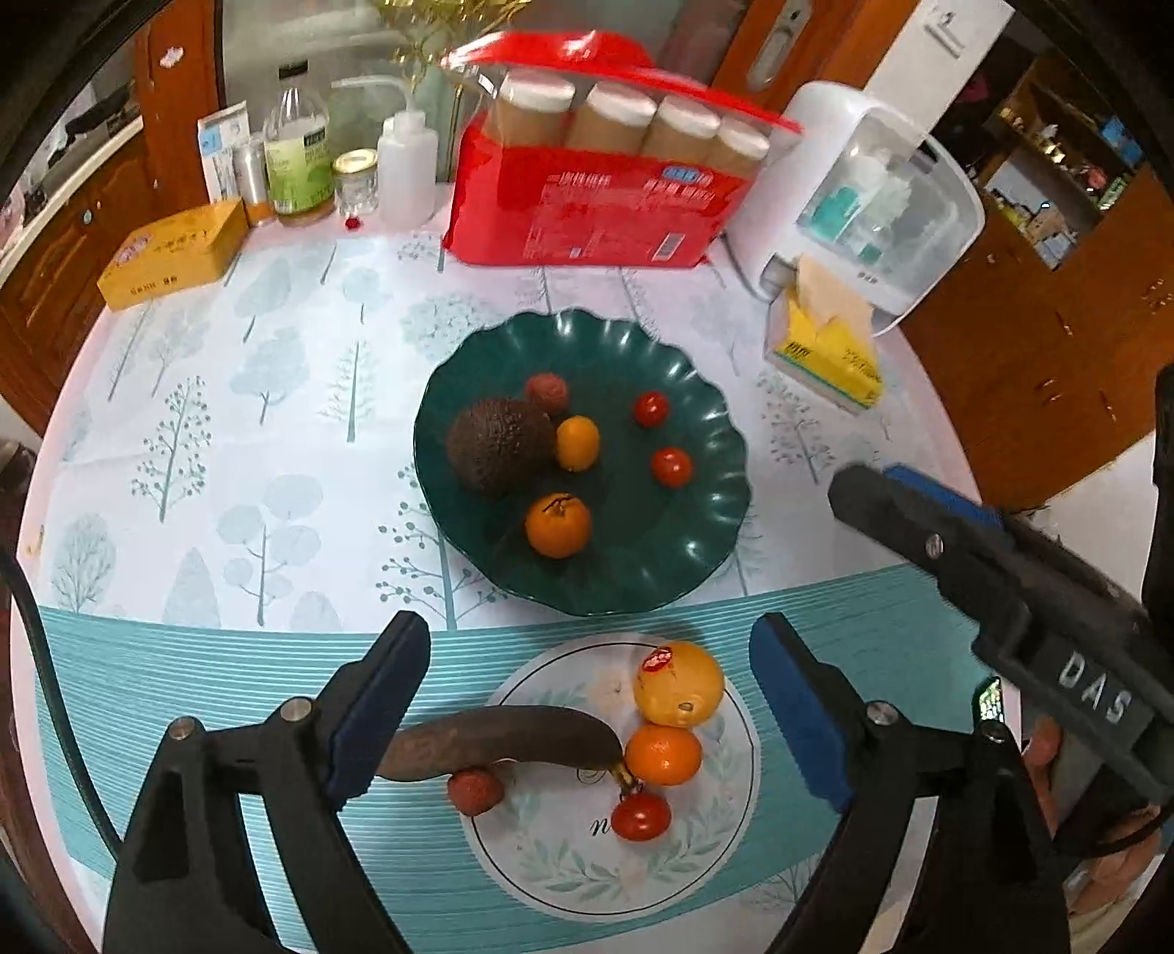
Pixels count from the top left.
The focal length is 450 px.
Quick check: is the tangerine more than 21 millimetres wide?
Yep
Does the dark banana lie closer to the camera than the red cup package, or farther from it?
Closer
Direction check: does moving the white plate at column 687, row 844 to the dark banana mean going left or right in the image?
Left
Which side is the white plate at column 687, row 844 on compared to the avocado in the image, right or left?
Right
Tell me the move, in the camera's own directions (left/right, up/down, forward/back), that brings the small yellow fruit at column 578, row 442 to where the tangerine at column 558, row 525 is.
Left by 11 millimetres, down by 52 millimetres, back by 27 millimetres
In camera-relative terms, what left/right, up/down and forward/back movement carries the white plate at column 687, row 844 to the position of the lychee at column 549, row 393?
Left by 93 millimetres, up by 302 millimetres, forward by 73 millimetres
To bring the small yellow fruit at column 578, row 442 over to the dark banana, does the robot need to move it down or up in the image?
Down
